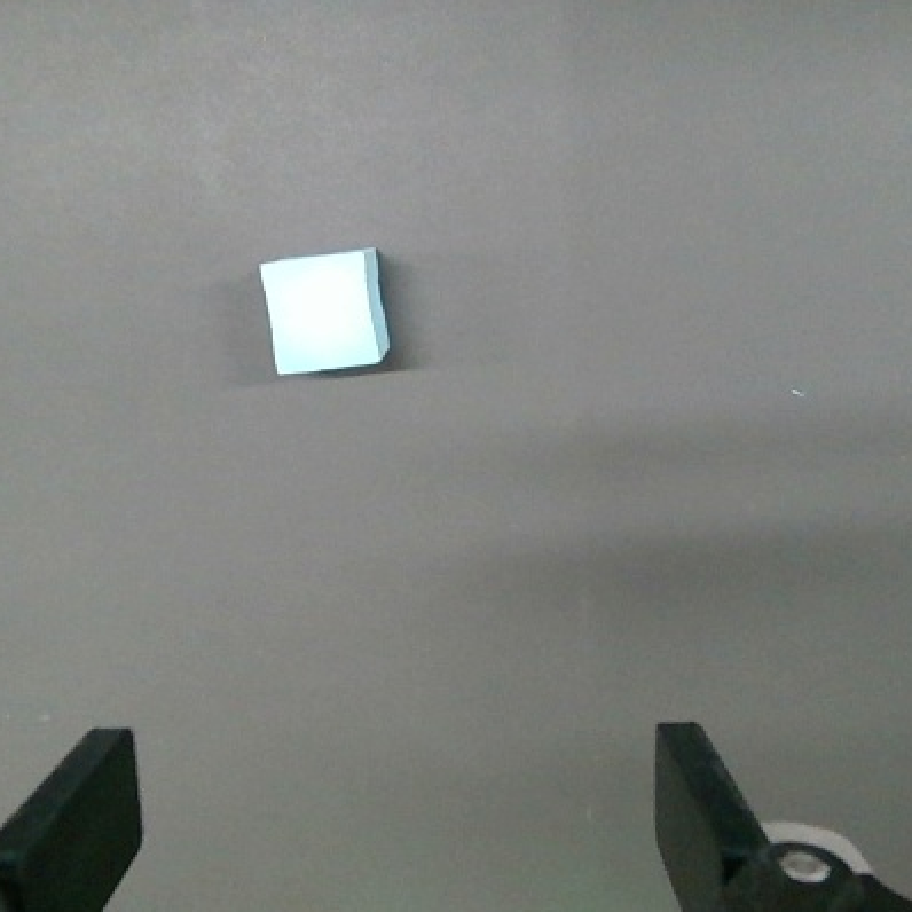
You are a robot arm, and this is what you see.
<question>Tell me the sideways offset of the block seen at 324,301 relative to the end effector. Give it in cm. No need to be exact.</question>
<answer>About 6cm to the left, I think.</answer>
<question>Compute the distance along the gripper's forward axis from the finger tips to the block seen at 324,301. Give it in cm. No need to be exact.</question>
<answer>The block seen at 324,301: 33cm.</answer>
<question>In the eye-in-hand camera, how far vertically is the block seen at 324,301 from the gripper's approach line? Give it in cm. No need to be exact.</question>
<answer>11cm up relative to the gripper axis.</answer>
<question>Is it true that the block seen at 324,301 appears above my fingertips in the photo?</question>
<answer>Yes.</answer>
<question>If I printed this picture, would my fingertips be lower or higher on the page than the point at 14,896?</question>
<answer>The fingertips are higher in the picture.</answer>
